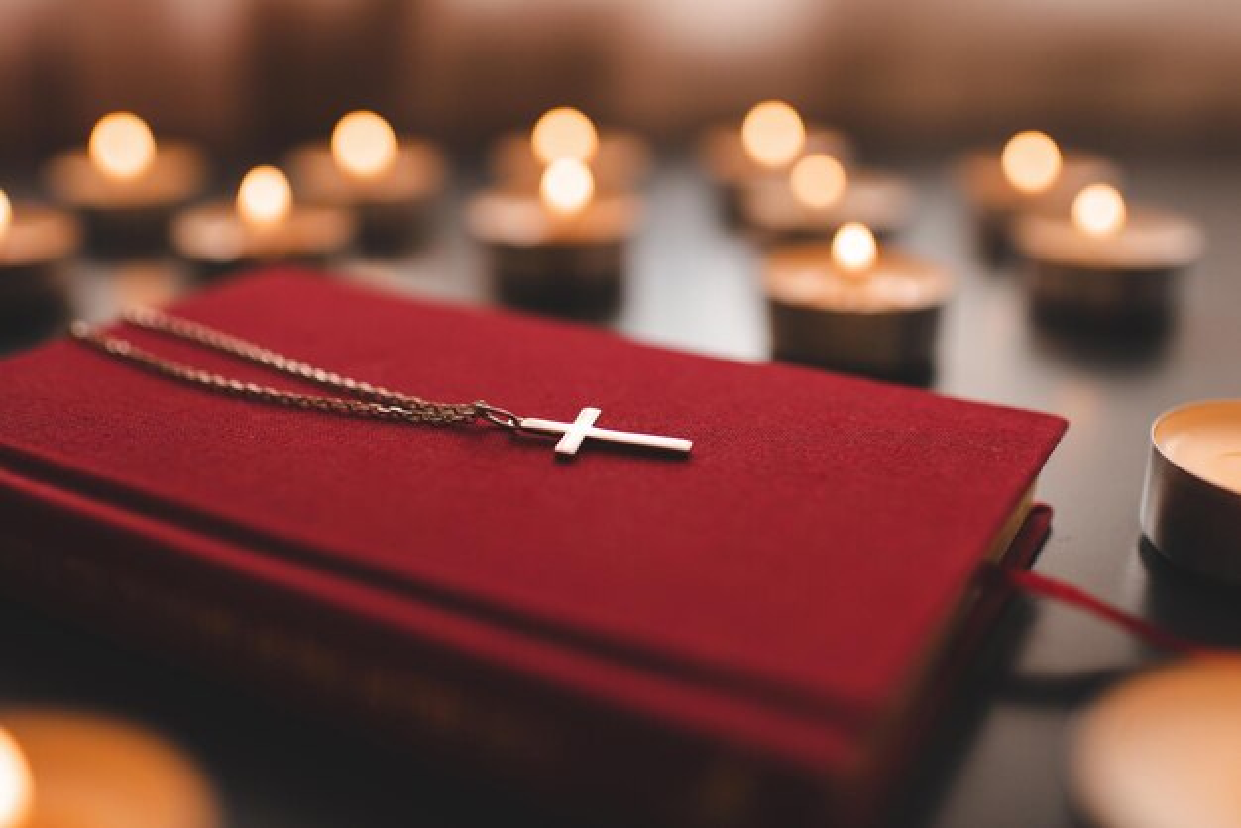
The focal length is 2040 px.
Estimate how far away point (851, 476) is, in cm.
31.3
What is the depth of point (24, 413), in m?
0.33
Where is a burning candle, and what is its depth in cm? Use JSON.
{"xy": [1107, 260], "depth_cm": 45.8}
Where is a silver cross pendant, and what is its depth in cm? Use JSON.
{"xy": [581, 430], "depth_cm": 32.3}
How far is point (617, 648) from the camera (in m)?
0.27
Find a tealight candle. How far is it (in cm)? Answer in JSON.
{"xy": [855, 306], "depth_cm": 41.9}
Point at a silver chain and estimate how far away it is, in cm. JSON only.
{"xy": [284, 365], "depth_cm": 35.3}
